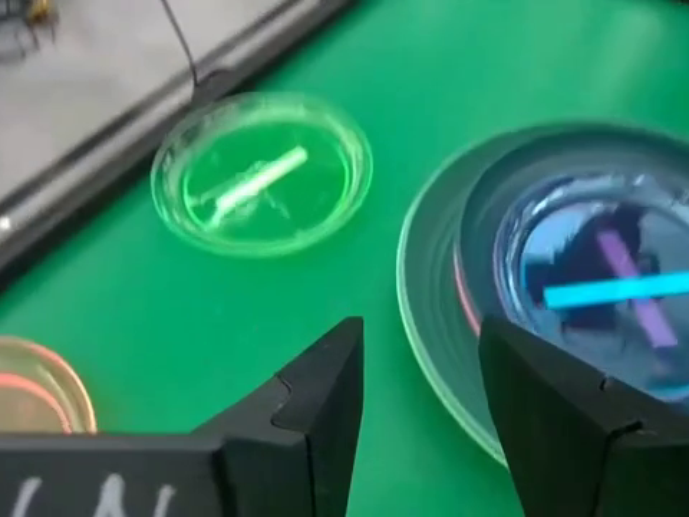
(1) Between the spot at <462, 388> and the small blue plate at <627, 280>, which is further from where the shot was taken?
Solution: the small blue plate at <627, 280>
(2) Between the spot at <359, 118> and the spot at <676, 253>, which is further from where the shot was taken?
Solution: the spot at <359, 118>
(3) Between the spot at <336, 23> and the spot at <431, 276>, which is further from where the shot was taken?
Solution: the spot at <336, 23>
(4) Between the spot at <483, 309> and the spot at <544, 491>, which is further from where the shot was taken?
Solution: the spot at <483, 309>
